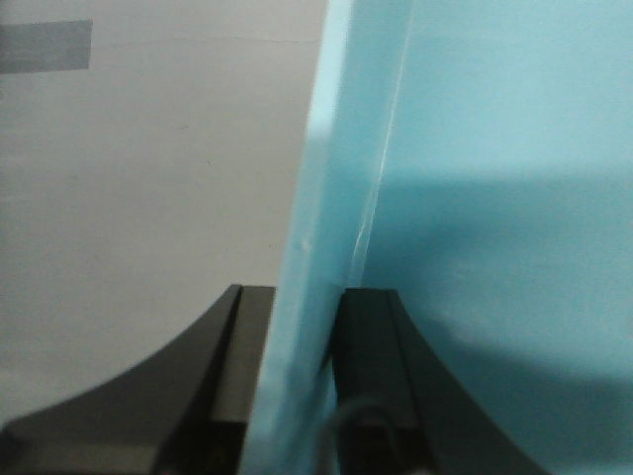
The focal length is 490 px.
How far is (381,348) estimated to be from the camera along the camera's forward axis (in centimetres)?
8.8

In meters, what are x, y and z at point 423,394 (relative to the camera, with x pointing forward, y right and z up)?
(0.076, 0.018, -0.027)

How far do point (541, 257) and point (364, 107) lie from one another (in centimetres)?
6.6

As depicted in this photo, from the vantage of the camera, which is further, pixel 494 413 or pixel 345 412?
pixel 494 413

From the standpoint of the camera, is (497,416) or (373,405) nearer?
(373,405)

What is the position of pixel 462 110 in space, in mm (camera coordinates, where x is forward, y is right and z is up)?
(148, 47, 32)

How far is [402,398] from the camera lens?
75 millimetres

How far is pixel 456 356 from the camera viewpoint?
145 mm

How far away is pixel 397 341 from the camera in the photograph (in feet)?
0.299

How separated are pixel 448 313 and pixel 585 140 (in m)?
0.064

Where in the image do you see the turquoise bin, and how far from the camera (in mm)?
(494, 197), 142 mm

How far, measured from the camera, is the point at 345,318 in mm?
99

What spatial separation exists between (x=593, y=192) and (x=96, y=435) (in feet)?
0.456

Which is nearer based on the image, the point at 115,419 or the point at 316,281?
the point at 115,419

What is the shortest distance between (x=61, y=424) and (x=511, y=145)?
0.426ft

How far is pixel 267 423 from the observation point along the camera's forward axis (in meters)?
0.076

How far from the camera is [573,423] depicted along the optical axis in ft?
0.444

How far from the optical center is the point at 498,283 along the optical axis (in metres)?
0.140
